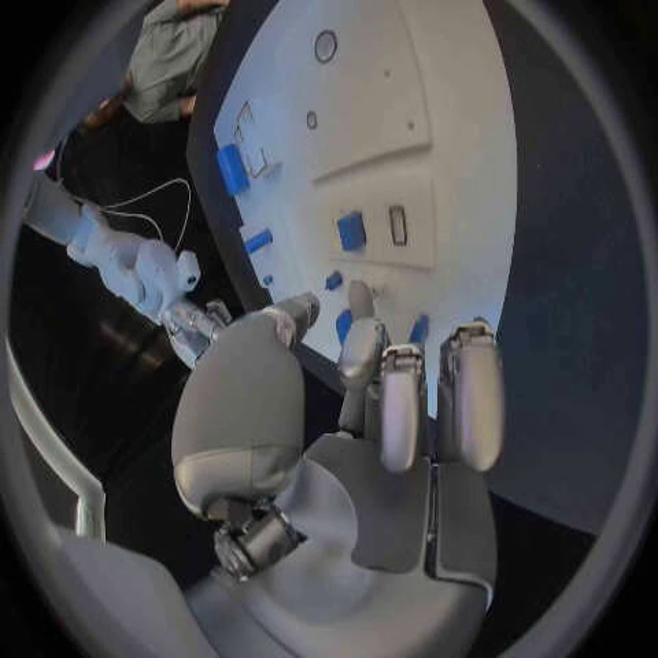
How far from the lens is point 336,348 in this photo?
29.6cm

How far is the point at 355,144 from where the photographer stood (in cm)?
10.6

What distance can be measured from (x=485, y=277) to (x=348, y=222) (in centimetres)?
10.3

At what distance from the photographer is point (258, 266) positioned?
325 mm

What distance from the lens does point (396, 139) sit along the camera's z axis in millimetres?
87

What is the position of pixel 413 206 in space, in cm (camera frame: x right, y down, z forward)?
(5.4, -6.5, 10.6)

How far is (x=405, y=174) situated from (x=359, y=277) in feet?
0.30

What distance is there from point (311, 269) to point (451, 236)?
0.542 ft

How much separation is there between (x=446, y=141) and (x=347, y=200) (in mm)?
84

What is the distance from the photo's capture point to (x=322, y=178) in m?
0.15

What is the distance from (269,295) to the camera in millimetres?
400

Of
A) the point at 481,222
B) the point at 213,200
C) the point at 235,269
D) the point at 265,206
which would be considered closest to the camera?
the point at 481,222

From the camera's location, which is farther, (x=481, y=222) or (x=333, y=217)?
(x=333, y=217)

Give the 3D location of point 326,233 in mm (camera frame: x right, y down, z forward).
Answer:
(-5, -76, 177)

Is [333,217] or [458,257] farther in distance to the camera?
[333,217]

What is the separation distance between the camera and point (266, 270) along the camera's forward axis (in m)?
0.31

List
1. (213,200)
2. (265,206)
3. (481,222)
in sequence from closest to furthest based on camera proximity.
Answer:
(481,222), (265,206), (213,200)

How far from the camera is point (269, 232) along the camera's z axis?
23.3 cm

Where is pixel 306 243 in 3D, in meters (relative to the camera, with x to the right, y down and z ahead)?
(-0.030, -0.080, 0.208)

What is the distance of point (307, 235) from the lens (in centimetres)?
19.9

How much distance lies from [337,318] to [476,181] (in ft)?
0.60
